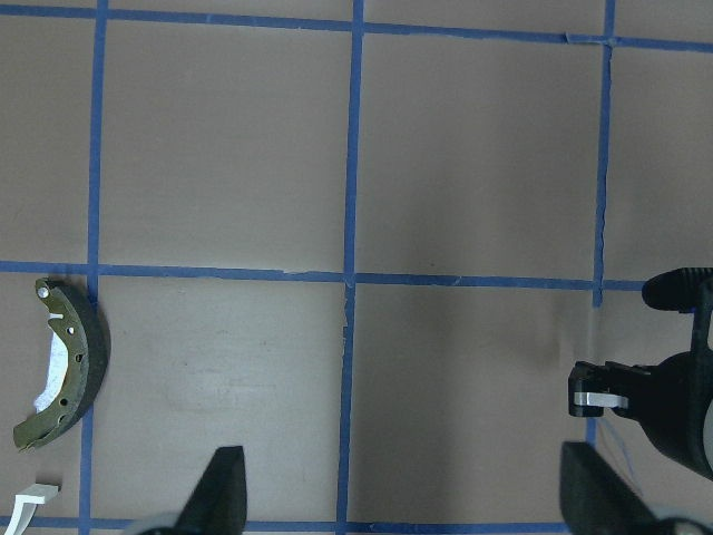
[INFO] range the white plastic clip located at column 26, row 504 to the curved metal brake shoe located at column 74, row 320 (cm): 17.2
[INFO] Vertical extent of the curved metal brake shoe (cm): 2.7
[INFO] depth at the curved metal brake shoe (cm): 46.0
